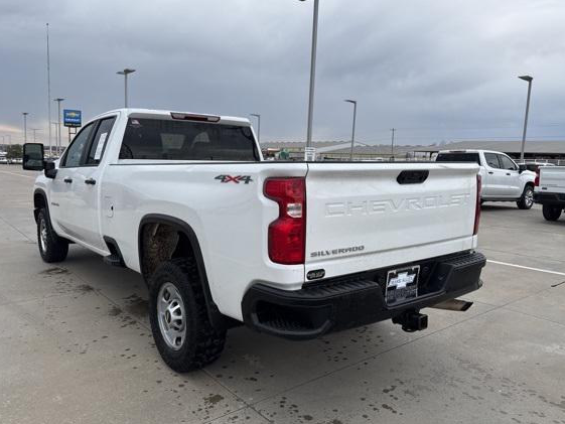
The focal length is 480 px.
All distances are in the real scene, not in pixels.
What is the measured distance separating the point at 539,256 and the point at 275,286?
6.85 m

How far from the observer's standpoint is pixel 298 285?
2589 mm

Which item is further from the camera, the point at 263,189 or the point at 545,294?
the point at 545,294

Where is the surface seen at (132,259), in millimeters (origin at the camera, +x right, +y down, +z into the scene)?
(-1284, 405, 4046)

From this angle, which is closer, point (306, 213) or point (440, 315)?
point (306, 213)

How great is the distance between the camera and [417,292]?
330cm

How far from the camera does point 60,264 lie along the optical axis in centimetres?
665

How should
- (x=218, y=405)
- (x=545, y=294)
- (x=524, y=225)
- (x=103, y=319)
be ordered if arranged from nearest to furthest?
(x=218, y=405) < (x=103, y=319) < (x=545, y=294) < (x=524, y=225)

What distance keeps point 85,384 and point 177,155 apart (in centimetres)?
245

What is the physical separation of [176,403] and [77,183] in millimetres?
2986

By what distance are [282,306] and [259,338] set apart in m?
1.64

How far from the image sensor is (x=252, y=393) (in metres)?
3.24

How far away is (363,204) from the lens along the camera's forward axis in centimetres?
285

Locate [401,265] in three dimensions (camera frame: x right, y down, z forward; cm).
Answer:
(77, 35, 313)

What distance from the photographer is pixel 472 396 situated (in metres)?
3.30

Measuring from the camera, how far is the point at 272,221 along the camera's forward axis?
256cm

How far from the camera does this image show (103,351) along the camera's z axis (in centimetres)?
377

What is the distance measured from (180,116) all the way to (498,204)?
51.9 ft

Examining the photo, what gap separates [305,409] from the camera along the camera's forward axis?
306 centimetres

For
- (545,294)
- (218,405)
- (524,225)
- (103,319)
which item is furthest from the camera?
(524,225)

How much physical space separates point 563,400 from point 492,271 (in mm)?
3654

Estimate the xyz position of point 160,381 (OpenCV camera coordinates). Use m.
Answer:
(-0.86, 1.19, 3.34)

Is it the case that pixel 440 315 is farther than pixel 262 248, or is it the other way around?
pixel 440 315
